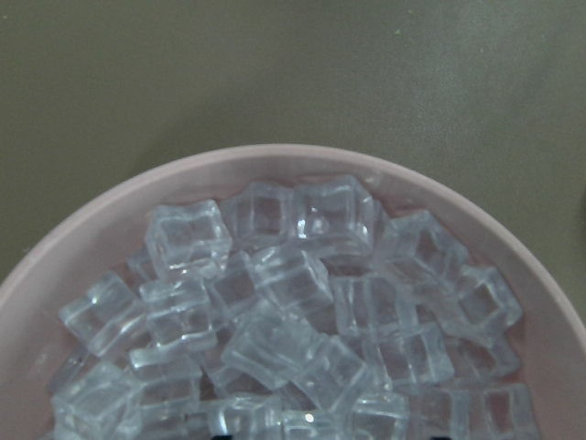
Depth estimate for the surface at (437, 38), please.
Approx. 0.228 m.
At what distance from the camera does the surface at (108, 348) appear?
Approx. 0.155 m.
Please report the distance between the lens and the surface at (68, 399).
Approx. 0.148 m.
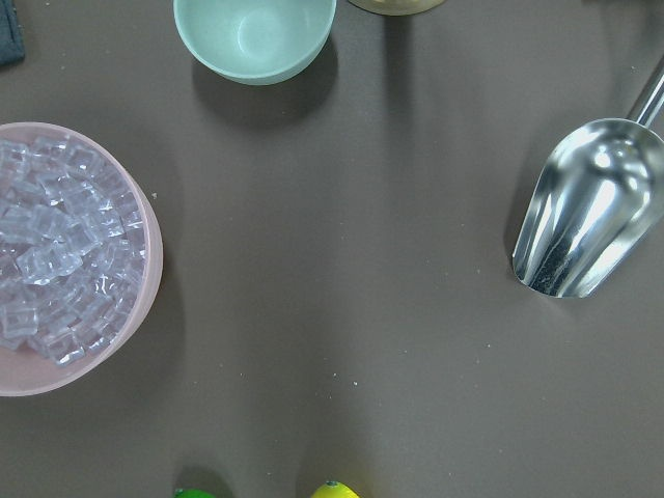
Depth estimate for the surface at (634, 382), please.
Approx. 0.394 m.
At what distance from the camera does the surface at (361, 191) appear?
Approx. 0.424 m.
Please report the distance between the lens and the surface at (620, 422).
Approx. 0.392 m.
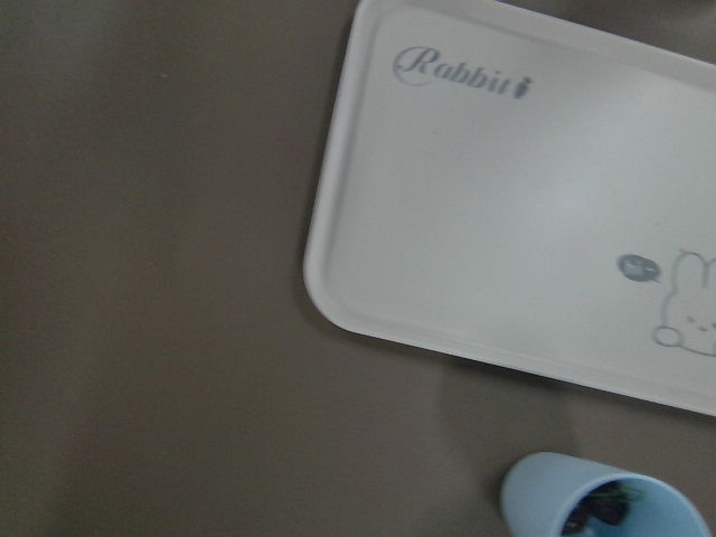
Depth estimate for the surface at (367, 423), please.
Approx. 0.303 m.
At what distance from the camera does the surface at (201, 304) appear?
Approx. 0.301 m.
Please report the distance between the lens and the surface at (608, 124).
Approx. 0.337 m.
